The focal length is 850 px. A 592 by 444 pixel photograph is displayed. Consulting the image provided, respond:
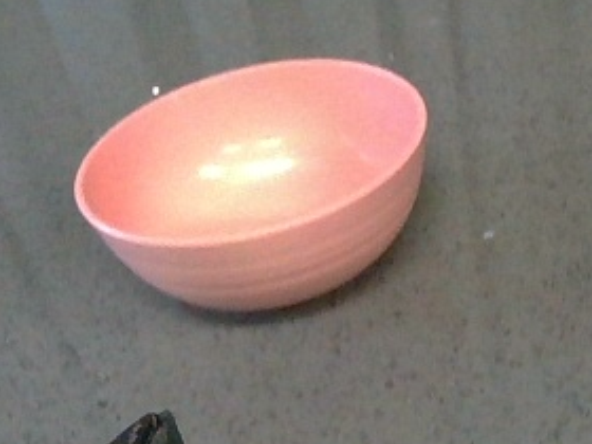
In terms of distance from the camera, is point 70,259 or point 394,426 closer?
point 394,426

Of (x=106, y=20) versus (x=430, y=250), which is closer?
(x=430, y=250)

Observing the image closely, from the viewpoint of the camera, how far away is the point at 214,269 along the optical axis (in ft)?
0.908

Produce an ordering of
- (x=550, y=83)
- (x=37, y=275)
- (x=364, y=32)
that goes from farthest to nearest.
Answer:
(x=364, y=32)
(x=550, y=83)
(x=37, y=275)

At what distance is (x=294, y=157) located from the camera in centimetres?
38.8

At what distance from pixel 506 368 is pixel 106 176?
16.9cm

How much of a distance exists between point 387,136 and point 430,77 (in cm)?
11.7

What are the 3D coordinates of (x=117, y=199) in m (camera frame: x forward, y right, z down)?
(0.337, -0.067, -0.008)

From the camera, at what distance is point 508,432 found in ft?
0.808

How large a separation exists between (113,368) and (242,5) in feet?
1.175

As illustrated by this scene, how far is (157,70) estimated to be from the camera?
1.782 ft

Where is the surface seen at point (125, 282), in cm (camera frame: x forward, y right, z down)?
(35.7, -6.8, 2.5)

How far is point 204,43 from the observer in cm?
56.8

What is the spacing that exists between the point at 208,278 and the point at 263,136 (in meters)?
0.124

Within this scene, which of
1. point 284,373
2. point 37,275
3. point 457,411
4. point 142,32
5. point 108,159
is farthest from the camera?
point 142,32

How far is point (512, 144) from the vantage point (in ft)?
1.249

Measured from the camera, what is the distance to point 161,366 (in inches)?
12.18

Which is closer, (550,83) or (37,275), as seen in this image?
(37,275)

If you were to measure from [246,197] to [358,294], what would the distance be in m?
0.089

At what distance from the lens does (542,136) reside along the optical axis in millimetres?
380

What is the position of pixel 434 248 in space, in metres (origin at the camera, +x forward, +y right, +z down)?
(0.329, 0.055, 0.010)

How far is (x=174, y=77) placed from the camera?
0.532 m

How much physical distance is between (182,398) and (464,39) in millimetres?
292
